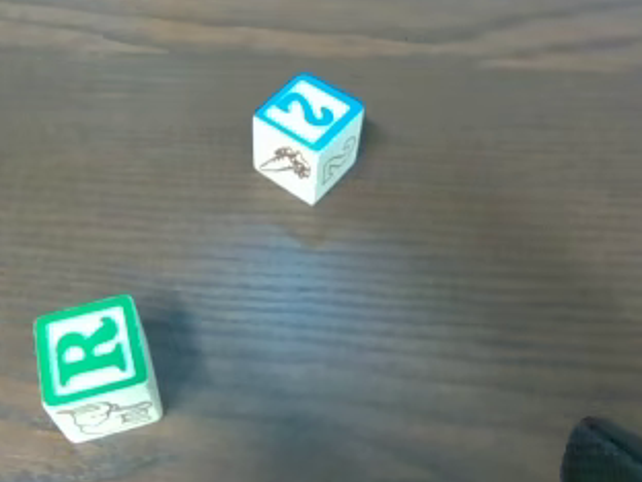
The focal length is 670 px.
Counting pixel columns from the left edge, does the block near (91, 345) come before the middle column?
(a) no (b) yes
Answer: (b)
Which half of the photo should I crop off to keep the block near (91, 345), left or right?
(a) right (b) left
Answer: (a)
